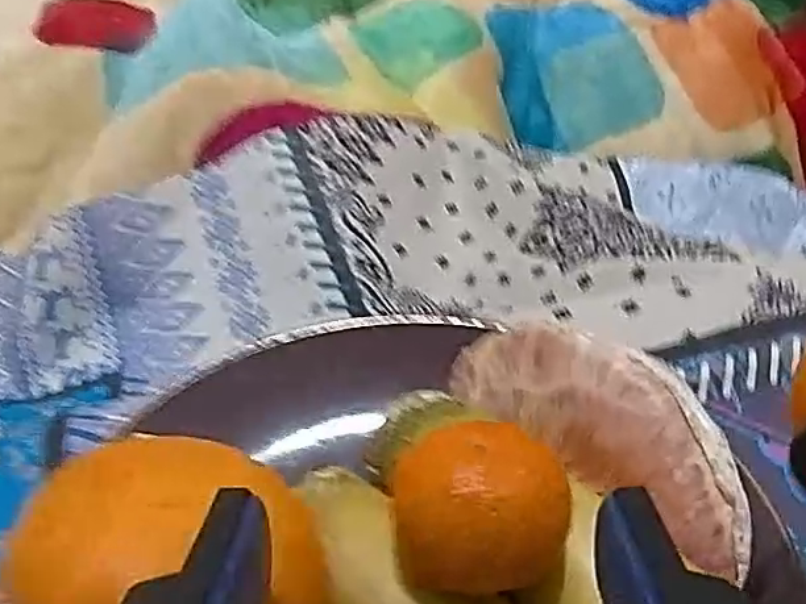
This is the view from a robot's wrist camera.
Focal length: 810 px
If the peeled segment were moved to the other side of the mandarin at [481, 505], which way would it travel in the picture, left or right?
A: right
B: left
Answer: B
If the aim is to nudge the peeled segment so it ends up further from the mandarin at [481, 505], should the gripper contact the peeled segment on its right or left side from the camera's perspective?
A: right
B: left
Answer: B
